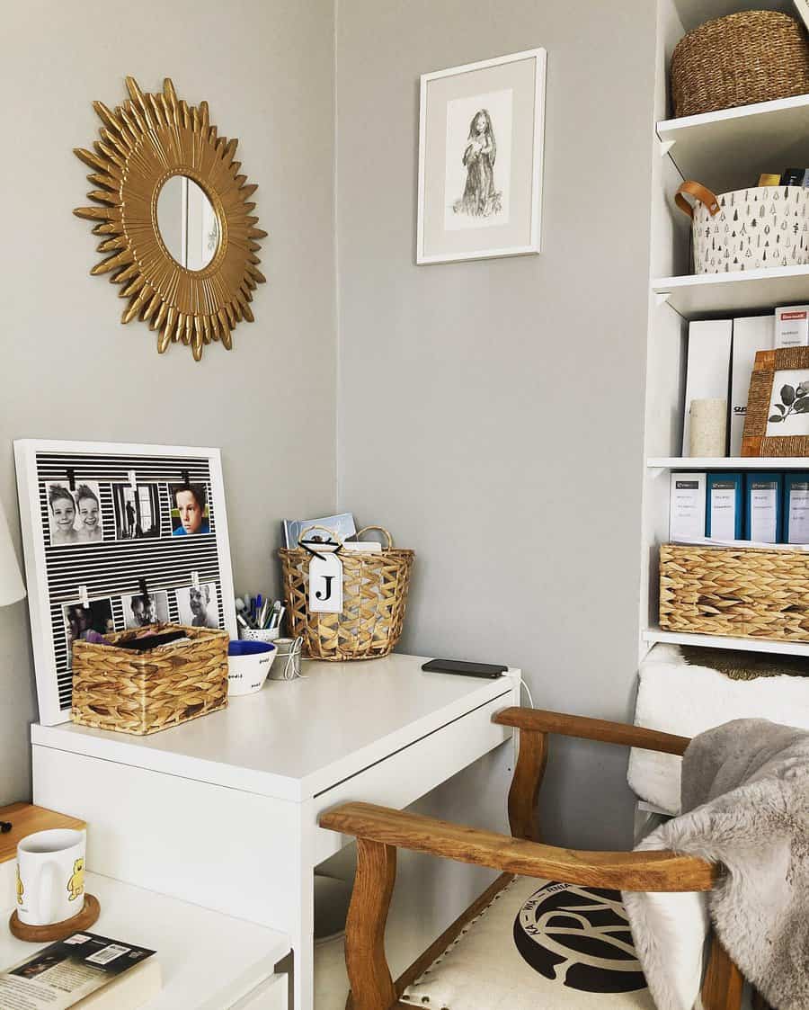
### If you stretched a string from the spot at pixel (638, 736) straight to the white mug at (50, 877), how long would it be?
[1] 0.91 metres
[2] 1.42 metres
1

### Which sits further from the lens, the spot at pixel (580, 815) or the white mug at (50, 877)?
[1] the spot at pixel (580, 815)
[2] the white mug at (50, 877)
1

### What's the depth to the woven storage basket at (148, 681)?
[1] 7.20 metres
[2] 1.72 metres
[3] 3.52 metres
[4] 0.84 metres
2

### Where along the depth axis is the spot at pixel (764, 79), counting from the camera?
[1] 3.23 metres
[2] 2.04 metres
2

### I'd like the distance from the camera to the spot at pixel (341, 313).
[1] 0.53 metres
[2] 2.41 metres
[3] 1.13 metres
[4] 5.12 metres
2

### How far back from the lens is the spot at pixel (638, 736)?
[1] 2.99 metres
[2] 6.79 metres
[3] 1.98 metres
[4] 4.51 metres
3

